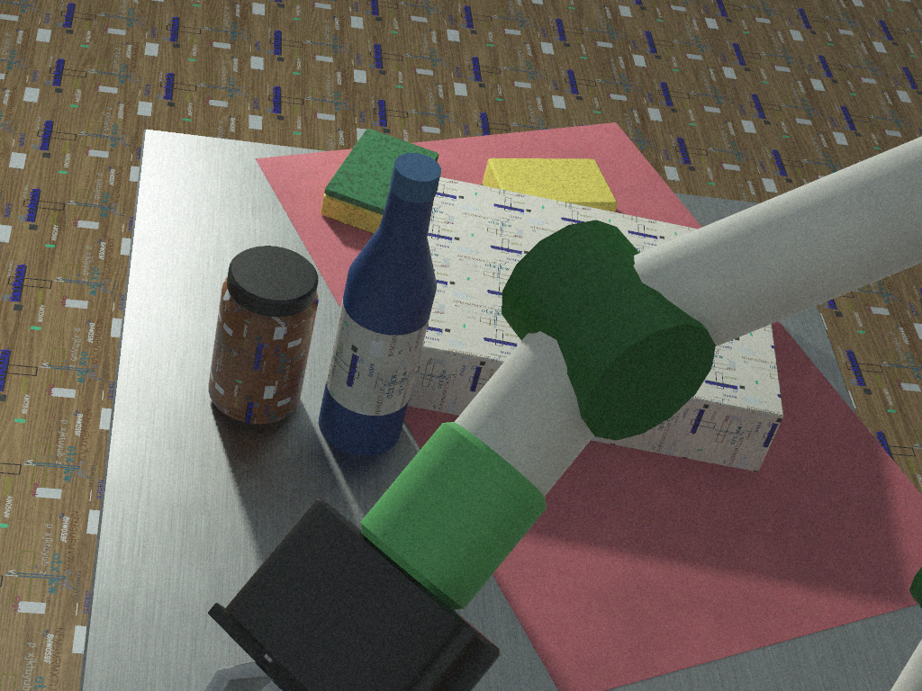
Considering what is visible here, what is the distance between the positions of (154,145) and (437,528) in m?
0.82

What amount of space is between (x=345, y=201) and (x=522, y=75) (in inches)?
80.83

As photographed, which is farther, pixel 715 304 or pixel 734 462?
pixel 734 462

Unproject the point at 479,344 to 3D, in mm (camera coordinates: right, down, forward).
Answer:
(13, -1, 1190)

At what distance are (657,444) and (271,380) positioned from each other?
29.4 cm

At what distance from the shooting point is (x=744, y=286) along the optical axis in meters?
0.66

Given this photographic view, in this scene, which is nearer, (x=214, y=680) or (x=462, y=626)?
(x=462, y=626)

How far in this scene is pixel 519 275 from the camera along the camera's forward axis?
26.75 inches

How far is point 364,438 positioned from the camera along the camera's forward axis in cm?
115.7

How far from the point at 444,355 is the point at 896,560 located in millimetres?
359

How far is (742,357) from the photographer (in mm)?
1239

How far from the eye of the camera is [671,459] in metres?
1.23

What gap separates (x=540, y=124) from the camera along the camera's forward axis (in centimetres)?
321.9

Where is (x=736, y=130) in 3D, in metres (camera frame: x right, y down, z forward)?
(0.557, -0.435, 3.347)

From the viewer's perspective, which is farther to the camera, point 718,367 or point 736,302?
point 718,367

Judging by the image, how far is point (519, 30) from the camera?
3474mm

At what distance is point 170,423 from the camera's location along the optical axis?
3.787 feet

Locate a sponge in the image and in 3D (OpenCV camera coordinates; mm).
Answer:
[366,180], at (-78, -136, 1366)
